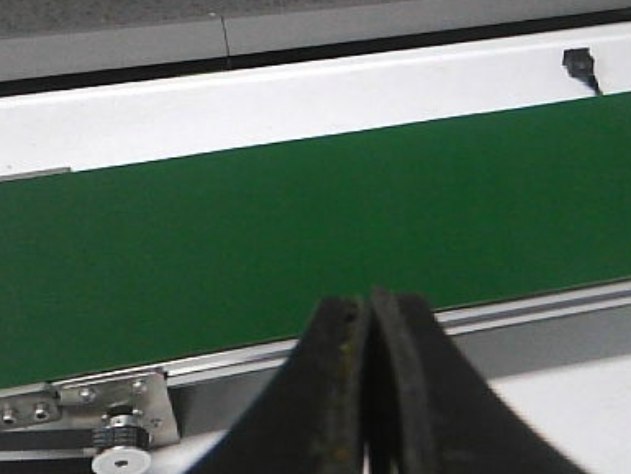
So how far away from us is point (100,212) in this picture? 47.8 centimeters.
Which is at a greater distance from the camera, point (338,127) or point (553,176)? Point (338,127).
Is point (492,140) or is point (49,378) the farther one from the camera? Point (492,140).
